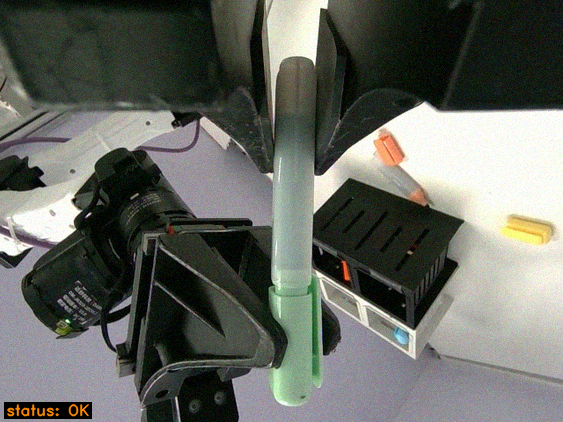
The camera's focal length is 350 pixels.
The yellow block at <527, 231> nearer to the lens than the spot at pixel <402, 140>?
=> Yes.
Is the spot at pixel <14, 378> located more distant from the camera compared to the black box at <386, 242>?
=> Yes.
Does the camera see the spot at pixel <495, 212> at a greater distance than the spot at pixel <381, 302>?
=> No.
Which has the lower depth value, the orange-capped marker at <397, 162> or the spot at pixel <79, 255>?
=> Going with the spot at pixel <79, 255>.
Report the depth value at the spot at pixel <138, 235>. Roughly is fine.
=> Maybe 9 inches.
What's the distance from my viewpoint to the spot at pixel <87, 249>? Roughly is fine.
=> Maybe 9 inches.
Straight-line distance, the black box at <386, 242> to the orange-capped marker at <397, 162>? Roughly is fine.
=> Looks like 4 inches.
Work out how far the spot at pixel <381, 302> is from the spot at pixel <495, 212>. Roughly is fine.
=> Estimated: 8 inches.
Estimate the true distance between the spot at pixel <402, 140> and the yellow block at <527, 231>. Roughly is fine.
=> I get 7 inches.
